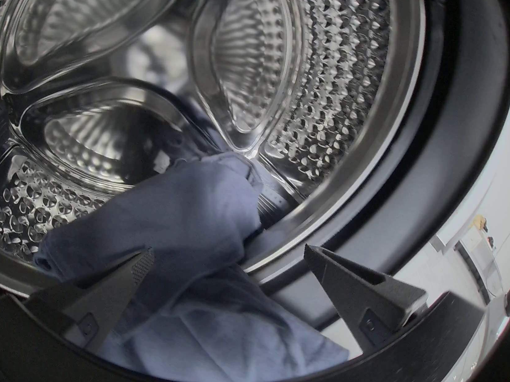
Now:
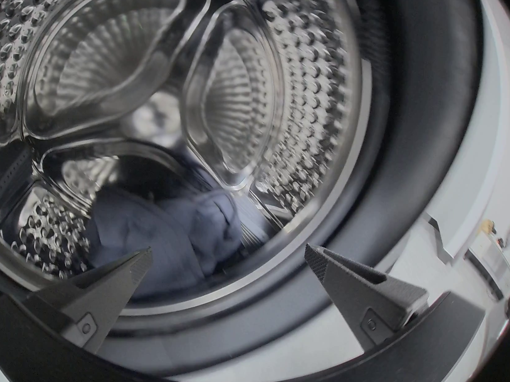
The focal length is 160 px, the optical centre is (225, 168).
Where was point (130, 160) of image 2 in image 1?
[122, 111]
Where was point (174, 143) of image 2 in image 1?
[176, 90]
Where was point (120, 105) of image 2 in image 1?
[111, 40]
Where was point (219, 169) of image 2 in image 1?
[227, 127]
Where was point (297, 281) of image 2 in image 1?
[343, 252]
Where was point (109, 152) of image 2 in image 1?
[97, 101]
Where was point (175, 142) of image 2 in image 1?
[178, 90]
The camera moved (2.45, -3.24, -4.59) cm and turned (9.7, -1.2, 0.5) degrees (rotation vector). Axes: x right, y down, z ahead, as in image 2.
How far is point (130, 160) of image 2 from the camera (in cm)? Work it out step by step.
In image 1: (122, 111)
Lens distortion: too large to triangulate
Estimated depth ≈ 26.4 cm
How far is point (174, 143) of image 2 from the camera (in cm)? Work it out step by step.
In image 1: (176, 90)
Lens distortion: too large to triangulate
Estimated depth ≈ 27.7 cm
